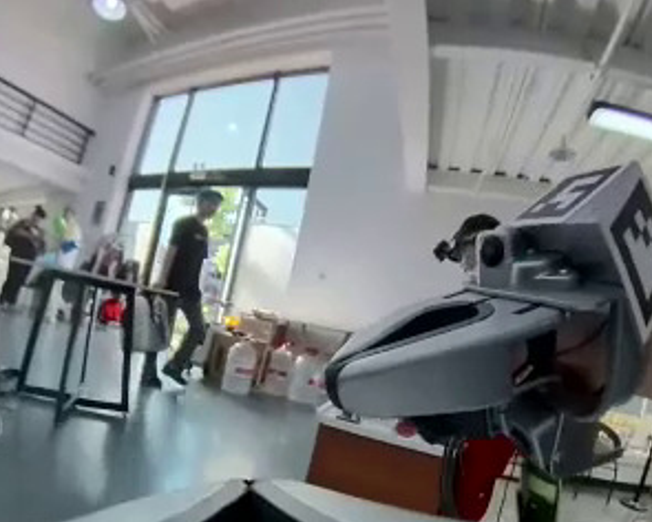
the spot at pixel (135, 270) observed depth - 4.506 meters
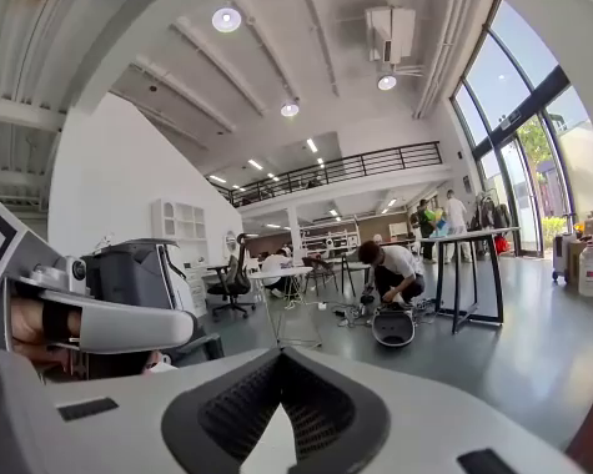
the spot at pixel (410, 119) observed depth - 5.409 meters
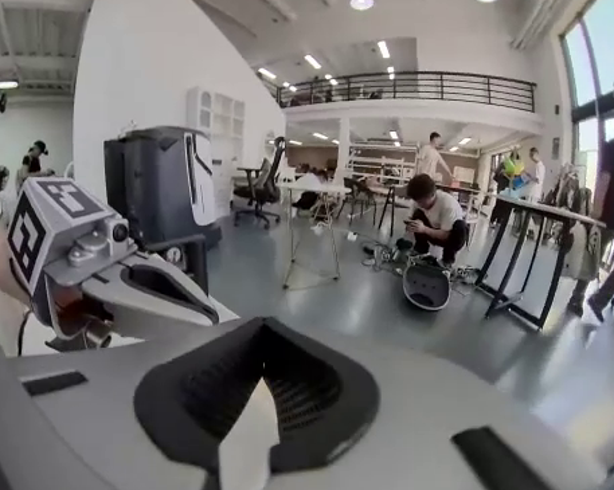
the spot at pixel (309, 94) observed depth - 5.570 meters
